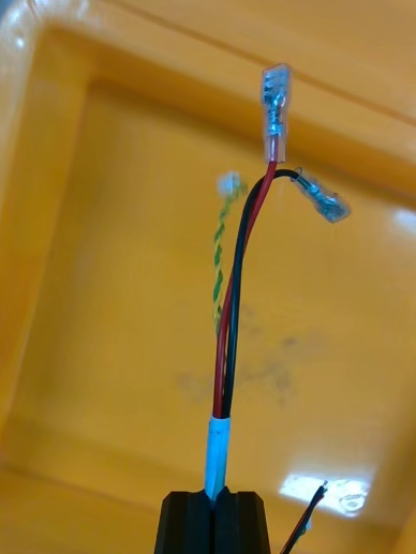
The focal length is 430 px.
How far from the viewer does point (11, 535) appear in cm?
24.8

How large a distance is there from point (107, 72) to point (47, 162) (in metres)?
0.055

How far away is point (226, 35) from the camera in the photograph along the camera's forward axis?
176mm

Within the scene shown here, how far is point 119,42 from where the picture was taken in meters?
0.177

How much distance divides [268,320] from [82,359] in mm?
124

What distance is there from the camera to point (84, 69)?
0.218 metres

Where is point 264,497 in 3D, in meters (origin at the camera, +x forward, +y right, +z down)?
(0.298, 0.041, 0.161)

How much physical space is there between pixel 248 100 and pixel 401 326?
0.571 ft

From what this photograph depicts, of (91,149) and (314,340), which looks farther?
(314,340)

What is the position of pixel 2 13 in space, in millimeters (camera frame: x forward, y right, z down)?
(235, -111, -142)

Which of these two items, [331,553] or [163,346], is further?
[331,553]

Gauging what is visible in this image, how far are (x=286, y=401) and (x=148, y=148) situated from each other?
0.183 metres

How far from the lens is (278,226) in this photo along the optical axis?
25.6cm

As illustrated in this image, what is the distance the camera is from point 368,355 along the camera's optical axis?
0.273 metres

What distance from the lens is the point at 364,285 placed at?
0.263 metres

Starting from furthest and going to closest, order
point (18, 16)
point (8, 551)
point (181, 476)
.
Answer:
point (181, 476), point (8, 551), point (18, 16)

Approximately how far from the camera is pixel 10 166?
0.189 m

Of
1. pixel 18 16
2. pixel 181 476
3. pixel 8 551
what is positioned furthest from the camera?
pixel 181 476

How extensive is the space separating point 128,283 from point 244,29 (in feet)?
0.498

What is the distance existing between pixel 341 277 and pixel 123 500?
21.9 centimetres

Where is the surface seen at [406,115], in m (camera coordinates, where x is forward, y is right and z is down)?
(0.181, 0.085, -0.069)

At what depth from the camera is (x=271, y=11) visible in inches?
9.07

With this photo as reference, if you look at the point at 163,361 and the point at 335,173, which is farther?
the point at 163,361
